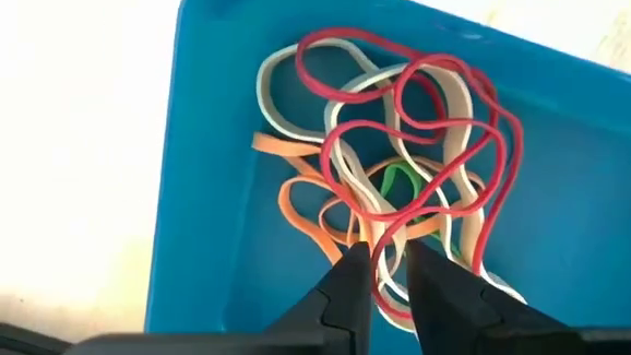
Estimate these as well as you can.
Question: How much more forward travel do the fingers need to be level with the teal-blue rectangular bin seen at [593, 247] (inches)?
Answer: About 2.2 in along the axis.

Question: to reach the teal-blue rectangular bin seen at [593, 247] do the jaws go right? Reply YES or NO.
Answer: YES

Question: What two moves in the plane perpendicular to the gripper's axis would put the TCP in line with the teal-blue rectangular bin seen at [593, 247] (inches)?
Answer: It's 4.3 in to the right and 1.2 in down.

